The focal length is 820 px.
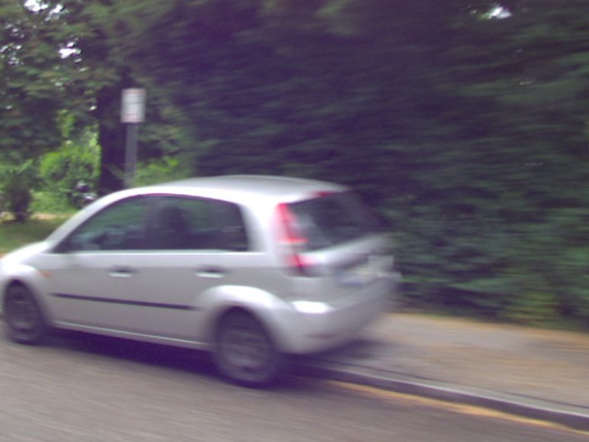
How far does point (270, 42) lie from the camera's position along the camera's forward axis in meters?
8.70

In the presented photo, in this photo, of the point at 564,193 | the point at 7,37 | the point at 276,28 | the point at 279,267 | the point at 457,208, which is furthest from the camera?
the point at 7,37

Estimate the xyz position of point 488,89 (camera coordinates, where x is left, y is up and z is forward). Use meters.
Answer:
(-1.73, 1.17, 7.70)

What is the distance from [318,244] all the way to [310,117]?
311 cm

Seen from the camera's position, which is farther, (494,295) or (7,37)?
(7,37)

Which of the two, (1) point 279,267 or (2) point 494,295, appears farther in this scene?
(2) point 494,295

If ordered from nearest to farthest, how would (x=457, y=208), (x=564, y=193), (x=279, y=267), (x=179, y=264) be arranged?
(x=279, y=267) → (x=179, y=264) → (x=564, y=193) → (x=457, y=208)

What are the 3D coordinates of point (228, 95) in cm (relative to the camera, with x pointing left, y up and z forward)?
(75, 139, 929)

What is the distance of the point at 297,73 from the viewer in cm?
899

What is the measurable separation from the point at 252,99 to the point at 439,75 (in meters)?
2.22

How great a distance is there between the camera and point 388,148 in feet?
27.7

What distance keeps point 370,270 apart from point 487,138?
2302mm

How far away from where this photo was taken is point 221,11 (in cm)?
899

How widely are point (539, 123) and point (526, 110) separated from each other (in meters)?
0.16

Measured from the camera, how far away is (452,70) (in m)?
7.95

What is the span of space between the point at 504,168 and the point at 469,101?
679mm

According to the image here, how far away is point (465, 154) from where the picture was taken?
8.04m

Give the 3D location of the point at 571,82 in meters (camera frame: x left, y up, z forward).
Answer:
(-2.36, 1.18, 7.44)

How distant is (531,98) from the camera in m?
7.67

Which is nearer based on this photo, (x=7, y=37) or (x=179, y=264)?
(x=179, y=264)

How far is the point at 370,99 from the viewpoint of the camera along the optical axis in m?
8.34

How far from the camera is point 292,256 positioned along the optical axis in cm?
591

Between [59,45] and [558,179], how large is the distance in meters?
11.2
